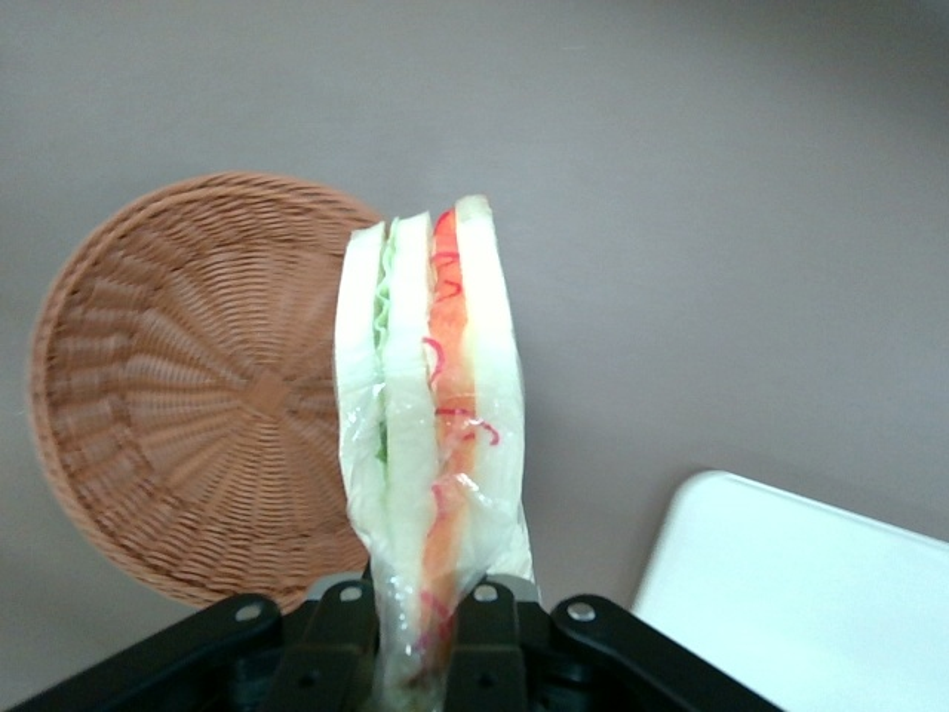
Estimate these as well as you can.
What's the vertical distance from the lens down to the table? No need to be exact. approximately 43 centimeters
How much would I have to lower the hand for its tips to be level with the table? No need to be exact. approximately 27 centimeters
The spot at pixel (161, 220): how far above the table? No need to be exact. approximately 5 centimeters
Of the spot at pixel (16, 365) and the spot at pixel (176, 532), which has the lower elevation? the spot at pixel (16, 365)
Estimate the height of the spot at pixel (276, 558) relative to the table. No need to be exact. approximately 3 centimeters
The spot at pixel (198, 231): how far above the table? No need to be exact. approximately 3 centimeters
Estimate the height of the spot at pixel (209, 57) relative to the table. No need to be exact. approximately 0 centimeters
